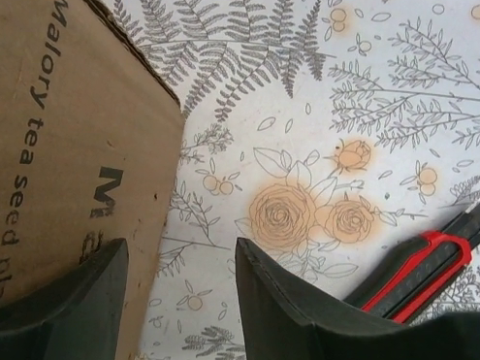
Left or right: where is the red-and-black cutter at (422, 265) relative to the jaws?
My answer: right.
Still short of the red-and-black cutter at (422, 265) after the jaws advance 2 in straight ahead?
No.
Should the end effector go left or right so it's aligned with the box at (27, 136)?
Confirmed: left.
